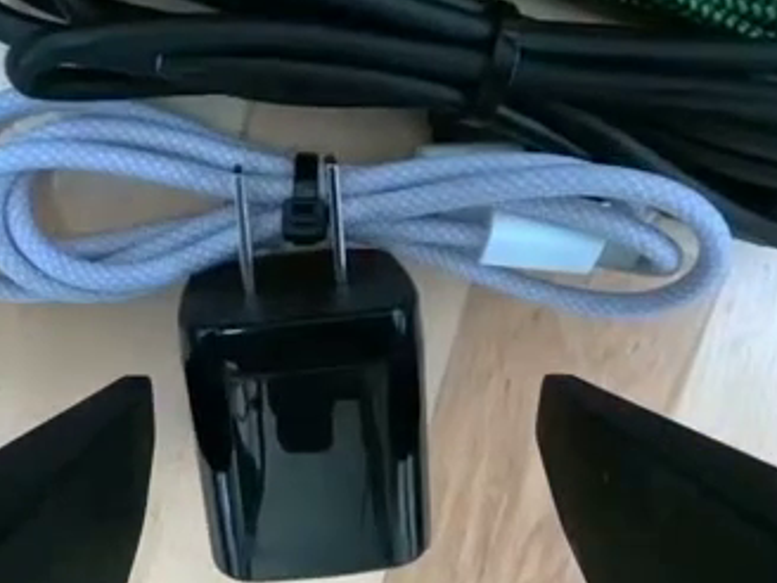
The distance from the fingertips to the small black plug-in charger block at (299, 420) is 1.3 centimetres.
